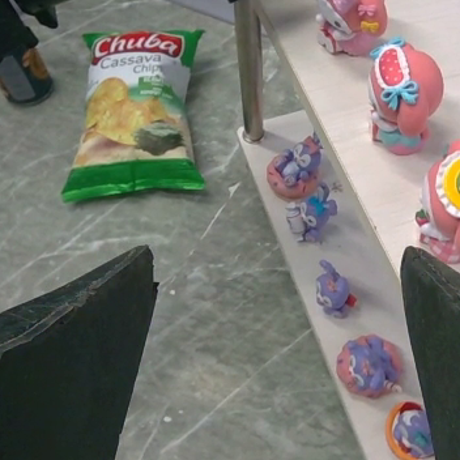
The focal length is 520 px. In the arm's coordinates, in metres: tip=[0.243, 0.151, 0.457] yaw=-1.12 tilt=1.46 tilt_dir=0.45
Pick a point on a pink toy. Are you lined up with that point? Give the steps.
Pink toy: at (405, 77)
Where the gripper would land if lowered straight down: (289, 457)
Gap right in the image ≈ 0.060 m
Gap up in the image ≈ 0.126 m
Image right, in the arm's axes = (cos(yaw), sin(yaw)) = (cos(-1.12), sin(-1.12)) = (0.436, -0.900)
Image up, in the arm's axes = (-sin(yaw), cos(yaw)) = (0.900, 0.436)
Move = gap right × image right + gap up × image up = 0.060 × (0.436, -0.900) + 0.126 × (0.900, 0.436) = (0.140, 0.001) m
Target = tip + move = (0.243, 0.151) + (0.140, 0.001) = (0.383, 0.152) m
Length of the move = √(0.140² + 0.001²) = 0.140 m
Lined up (within 0.02 m)? 0.140 ≥ 0.02, so no
